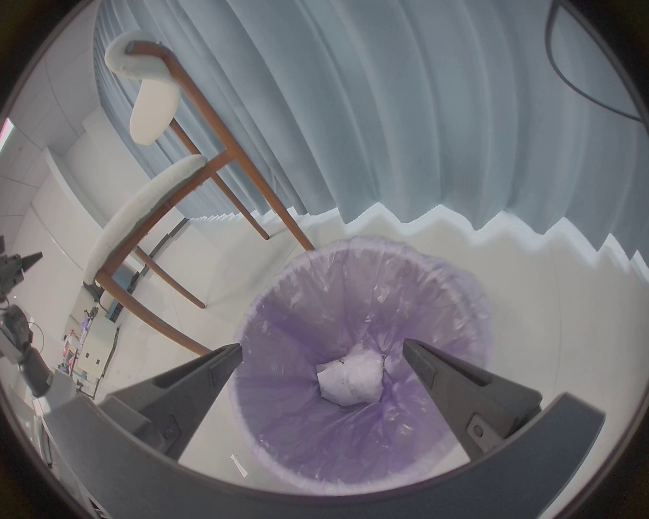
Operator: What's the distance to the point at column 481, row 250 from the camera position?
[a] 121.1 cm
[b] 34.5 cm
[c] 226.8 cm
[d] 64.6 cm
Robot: b
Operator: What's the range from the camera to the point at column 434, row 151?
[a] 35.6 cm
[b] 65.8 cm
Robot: a
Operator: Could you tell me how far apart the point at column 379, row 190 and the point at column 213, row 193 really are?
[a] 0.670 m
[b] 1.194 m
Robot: b
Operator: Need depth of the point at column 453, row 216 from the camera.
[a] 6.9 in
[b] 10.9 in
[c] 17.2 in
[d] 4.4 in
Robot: c
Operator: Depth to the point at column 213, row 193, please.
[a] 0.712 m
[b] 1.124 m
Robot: b
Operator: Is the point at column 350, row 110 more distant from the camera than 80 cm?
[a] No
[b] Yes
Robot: a
